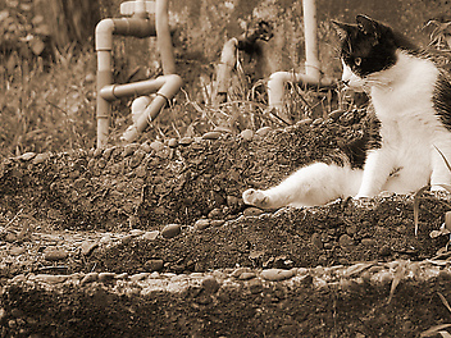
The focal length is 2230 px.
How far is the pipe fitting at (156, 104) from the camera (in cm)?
442.0
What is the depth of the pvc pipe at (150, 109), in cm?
442.0
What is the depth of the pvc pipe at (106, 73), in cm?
447.0
